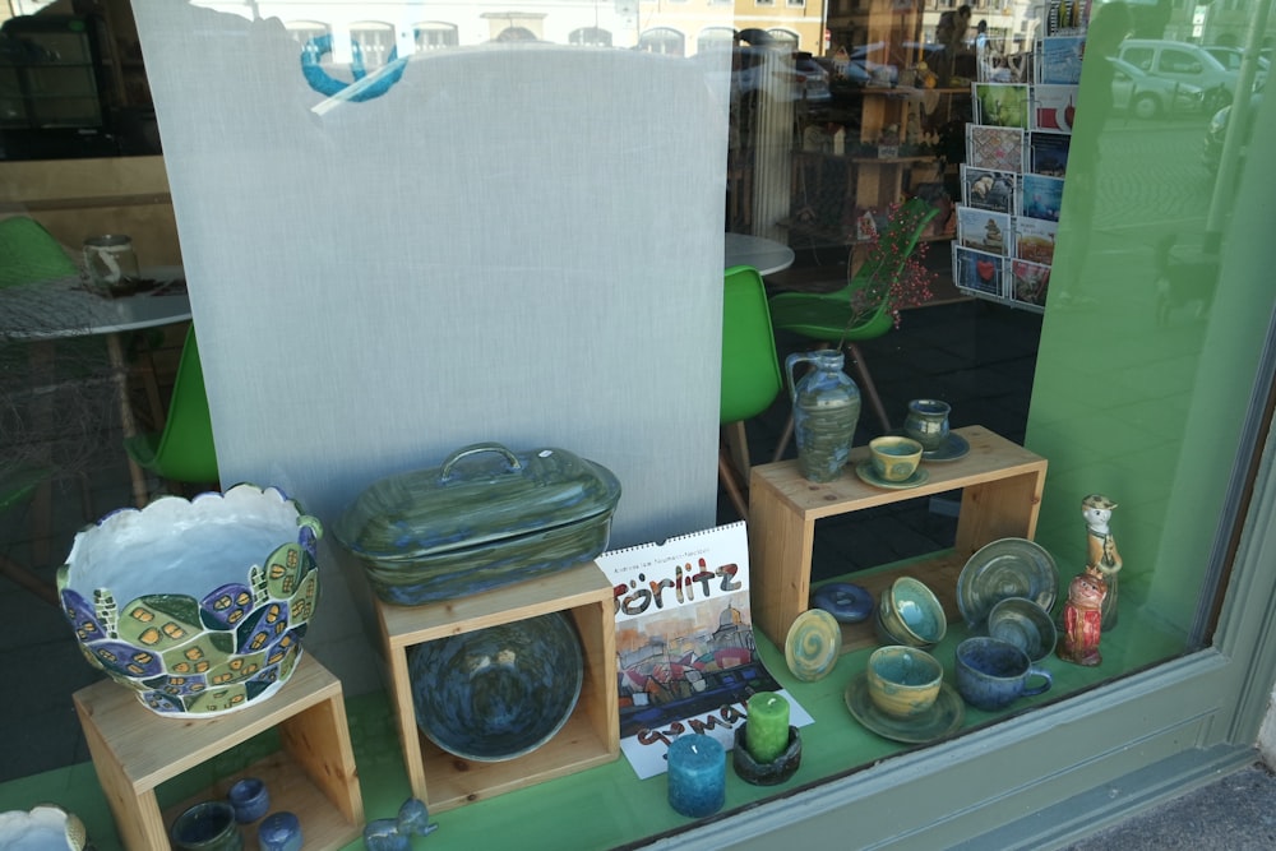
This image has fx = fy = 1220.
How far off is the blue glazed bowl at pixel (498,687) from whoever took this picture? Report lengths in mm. The blue glazed bowl at pixel (498,687) sits about 1643 millimeters away.
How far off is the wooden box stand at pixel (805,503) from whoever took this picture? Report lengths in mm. The wooden box stand at pixel (805,503) sits about 1764 millimeters away.
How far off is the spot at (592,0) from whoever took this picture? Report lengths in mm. The spot at (592,0) sits about 1526 millimeters away.
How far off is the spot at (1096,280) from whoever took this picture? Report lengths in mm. The spot at (1096,280) sits about 2042 millimeters away.
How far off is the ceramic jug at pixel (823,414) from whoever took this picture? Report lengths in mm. The ceramic jug at pixel (823,414) sits about 1764 millimeters away.
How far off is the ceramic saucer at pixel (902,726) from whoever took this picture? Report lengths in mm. The ceramic saucer at pixel (902,726) sits about 1726 millimeters away.
